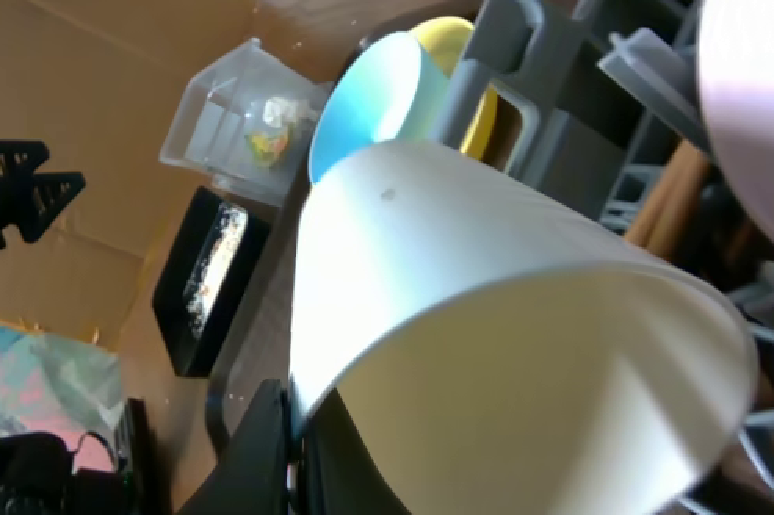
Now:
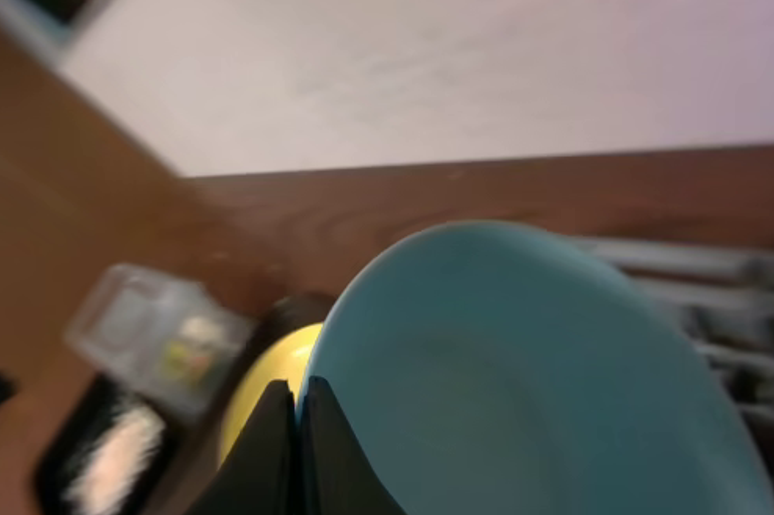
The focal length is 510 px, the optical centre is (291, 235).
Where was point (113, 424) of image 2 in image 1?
[221, 235]
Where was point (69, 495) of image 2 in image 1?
[193, 306]
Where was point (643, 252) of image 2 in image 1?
out of view
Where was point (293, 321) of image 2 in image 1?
hidden
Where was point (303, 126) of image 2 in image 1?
out of view
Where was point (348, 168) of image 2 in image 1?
out of view
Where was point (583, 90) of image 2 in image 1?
out of view
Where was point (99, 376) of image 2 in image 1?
[200, 189]
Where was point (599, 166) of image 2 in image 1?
out of view
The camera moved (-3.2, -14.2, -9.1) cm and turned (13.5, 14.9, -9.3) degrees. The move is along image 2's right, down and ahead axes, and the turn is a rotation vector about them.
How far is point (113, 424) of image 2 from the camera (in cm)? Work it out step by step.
In image 1: (221, 235)
Lens distortion: small
Corrected for the turn = (221, 235) rotated by (-13.5, -14.9, 9.3) degrees = (64, 338)
Shift in y = 338 − 424 = -86 px
Pixels from centre = 338 − 235 = 103 px
Depth = (focal length × move down − pixels from centre × move ahead) / shift = (510 × (-14.2) − 103 × (-9.1)) / (-86) = (-7242 − (-937.3)) / (-86) = -6304.7 / (-86) = 73.3 cm
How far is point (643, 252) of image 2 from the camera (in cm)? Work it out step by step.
In image 1: out of view, so can't triangulate
Estimated depth ≈ 26.0 cm
